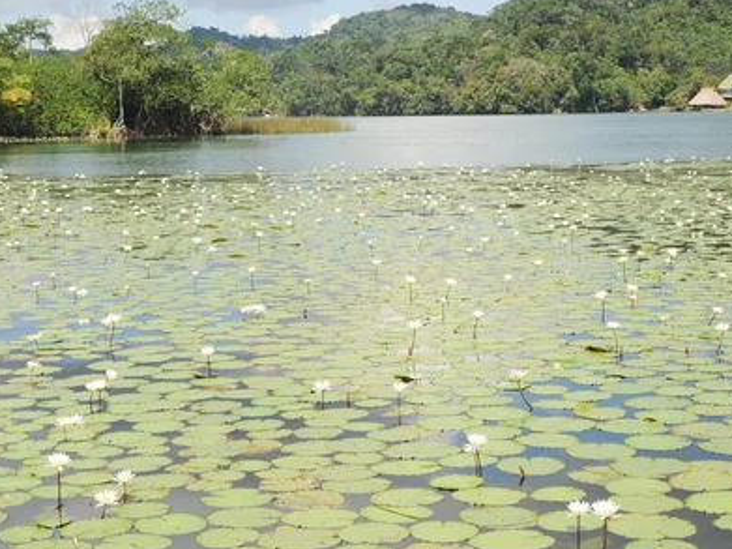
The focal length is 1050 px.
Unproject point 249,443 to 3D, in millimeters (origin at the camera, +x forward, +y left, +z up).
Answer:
(6196, 684, -993)

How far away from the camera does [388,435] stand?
6.27m

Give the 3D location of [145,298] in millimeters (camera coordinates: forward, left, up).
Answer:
(10891, 2294, -252)

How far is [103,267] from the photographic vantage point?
13206 millimetres

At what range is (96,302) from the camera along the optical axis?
1070cm

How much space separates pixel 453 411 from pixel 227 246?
8754 mm

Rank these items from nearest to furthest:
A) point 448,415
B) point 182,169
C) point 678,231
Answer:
point 448,415, point 678,231, point 182,169

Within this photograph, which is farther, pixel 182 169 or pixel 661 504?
pixel 182 169

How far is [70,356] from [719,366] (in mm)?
5007

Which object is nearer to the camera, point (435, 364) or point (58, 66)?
point (435, 364)

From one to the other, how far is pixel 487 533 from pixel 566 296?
19.3ft

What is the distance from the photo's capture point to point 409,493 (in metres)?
5.31

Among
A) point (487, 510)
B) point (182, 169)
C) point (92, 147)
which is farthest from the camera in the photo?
point (92, 147)

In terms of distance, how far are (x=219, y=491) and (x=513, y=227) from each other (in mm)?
11543

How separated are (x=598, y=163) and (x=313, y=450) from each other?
96.7ft

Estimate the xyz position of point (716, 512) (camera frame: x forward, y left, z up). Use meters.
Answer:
(5.00, -1.67, -1.13)

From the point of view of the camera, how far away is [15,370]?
7979 millimetres

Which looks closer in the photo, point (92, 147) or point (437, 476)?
point (437, 476)

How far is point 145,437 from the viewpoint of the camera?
6311mm

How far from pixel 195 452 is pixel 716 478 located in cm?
287

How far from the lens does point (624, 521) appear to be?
4888 millimetres

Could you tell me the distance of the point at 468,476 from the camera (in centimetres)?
554

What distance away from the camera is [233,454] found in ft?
19.7
